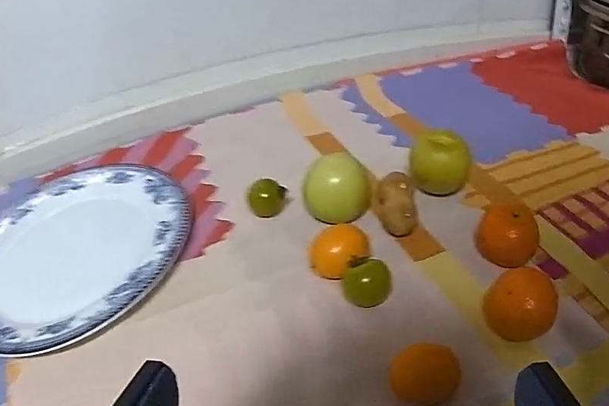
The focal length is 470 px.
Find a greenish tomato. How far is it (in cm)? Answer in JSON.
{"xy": [366, 280], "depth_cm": 27.0}
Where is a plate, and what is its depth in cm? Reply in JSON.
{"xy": [73, 256], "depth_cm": 32.3}
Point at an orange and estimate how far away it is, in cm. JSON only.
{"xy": [523, 301], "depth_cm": 23.8}
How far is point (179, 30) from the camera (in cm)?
40.7
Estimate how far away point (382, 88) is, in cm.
50.4
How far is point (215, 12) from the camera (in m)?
0.413
